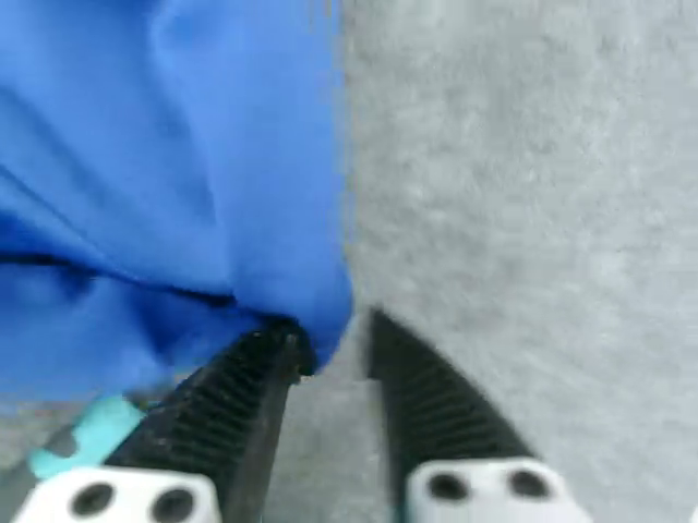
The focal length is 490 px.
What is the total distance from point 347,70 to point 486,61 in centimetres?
5.2

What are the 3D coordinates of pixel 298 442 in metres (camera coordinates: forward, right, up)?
(0.173, -0.015, -0.066)

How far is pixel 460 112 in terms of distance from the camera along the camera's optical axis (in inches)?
6.78

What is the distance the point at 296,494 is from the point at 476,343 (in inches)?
3.44

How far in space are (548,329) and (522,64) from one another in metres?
0.106

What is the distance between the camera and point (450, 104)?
170mm

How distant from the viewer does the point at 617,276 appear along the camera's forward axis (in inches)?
8.32

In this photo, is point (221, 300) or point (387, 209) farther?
point (387, 209)

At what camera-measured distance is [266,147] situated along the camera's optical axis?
0.117 metres

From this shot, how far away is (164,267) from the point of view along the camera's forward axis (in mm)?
123

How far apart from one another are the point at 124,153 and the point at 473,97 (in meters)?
0.116

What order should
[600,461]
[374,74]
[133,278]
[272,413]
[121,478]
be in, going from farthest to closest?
[600,461], [374,74], [133,278], [272,413], [121,478]

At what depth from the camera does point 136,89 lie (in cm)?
11.1

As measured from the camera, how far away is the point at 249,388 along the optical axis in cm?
9.8

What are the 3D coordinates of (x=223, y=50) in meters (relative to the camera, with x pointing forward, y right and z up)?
(0.107, -0.026, 0.044)

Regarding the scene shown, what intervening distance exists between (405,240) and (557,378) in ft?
0.336

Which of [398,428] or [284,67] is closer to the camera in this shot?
[398,428]

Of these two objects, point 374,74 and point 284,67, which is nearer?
point 284,67

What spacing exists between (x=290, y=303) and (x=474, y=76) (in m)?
0.104

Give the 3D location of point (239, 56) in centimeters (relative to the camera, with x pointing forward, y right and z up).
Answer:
(10.8, -2.2, 4.3)

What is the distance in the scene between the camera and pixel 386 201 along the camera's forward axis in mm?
168

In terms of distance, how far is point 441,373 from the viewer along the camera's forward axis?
0.102m

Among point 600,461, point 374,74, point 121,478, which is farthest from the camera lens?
point 600,461
